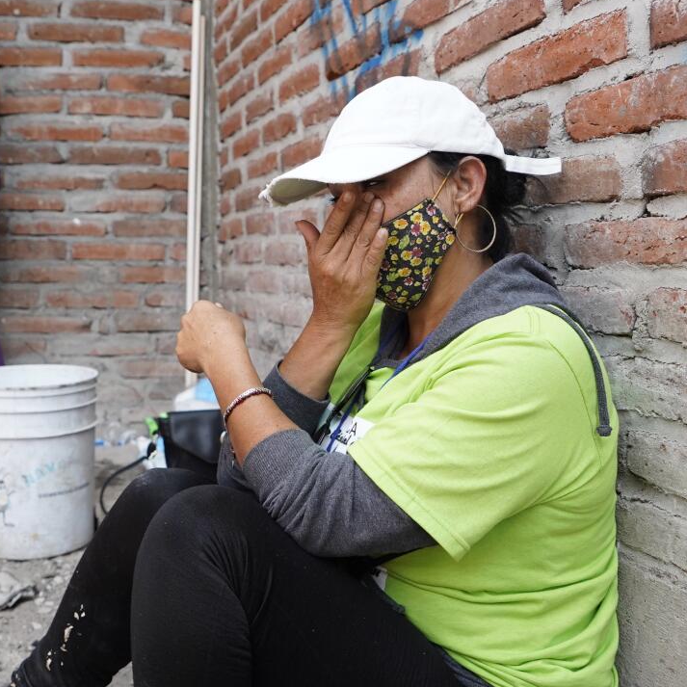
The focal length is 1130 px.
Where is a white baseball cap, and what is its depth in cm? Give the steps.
Location: (398, 137)
Edges: (267, 187), (560, 160)
Size in the image = √((560 - 267)² + (187 - 160)²) = 294 px
Real size ≈ 28.0 cm
Distance = focal length × real size / size in the image = 1130 × 28.0 / 294 = 107.6 cm
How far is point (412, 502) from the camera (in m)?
0.897
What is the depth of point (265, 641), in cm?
94.8
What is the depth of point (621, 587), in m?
1.076
